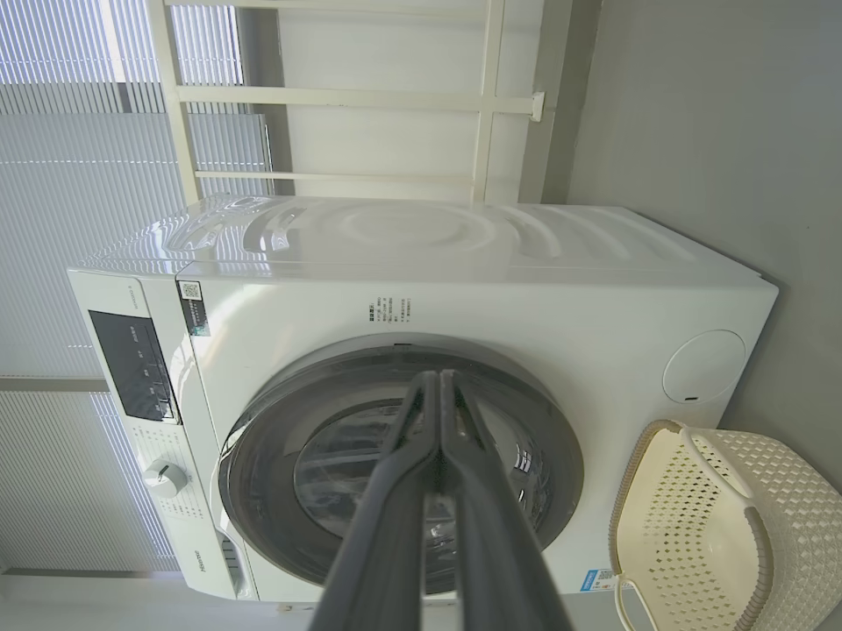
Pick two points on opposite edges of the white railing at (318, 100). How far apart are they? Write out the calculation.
Real size ≈ 83.8 cm
Endpoints: (165, 102), (543, 98)
Apparent size = √((543 − 165)² + (102 − 98)²) = 378 px
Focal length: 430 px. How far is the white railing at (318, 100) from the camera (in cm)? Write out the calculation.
Distance = focal length × real size ÷ apparent size = 430 × 83.8 ÷ 378 = 95.3 cm
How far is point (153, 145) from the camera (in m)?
1.054
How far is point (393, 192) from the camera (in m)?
1.129
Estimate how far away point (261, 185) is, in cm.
108.9
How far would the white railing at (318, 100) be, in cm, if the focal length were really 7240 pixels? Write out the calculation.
Distance = focal length × real size ÷ apparent size = 7240 × 83.8 ÷ 378 = 1605.1 cm
